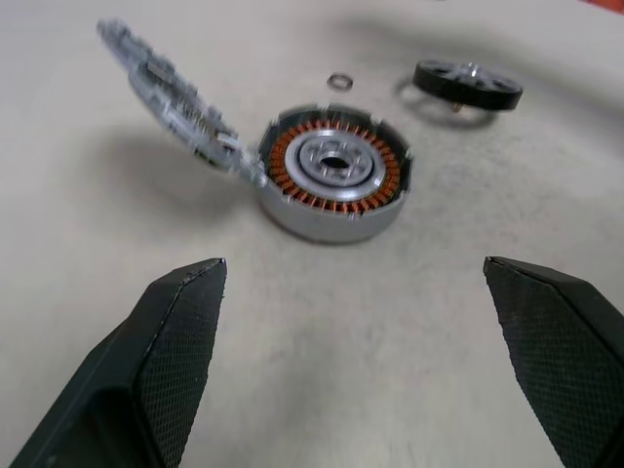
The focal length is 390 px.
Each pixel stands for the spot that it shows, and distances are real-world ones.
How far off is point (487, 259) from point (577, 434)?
0.043 m

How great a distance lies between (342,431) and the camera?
0.400 feet

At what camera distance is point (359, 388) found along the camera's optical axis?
0.432ft

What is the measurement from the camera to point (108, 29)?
0.133 m

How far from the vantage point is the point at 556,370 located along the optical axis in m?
0.071

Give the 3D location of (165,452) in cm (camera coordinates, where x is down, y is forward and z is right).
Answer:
(3.6, 6.3, -2.4)

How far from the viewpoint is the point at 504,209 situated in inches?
7.56

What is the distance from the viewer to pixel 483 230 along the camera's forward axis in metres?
0.182

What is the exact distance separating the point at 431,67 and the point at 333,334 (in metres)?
0.183

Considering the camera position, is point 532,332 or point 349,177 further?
point 349,177

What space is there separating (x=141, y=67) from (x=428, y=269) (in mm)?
134

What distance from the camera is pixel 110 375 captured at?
5.6 cm

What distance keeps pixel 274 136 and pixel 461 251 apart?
0.333 feet

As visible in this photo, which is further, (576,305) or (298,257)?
(298,257)

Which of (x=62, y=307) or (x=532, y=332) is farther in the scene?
(x=62, y=307)

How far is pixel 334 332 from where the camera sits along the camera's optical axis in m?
0.145

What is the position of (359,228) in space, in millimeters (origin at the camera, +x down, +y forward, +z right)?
(-3, 166, 21)

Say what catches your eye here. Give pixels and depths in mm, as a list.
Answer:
- round grey motor housing (293, 214): 164 mm
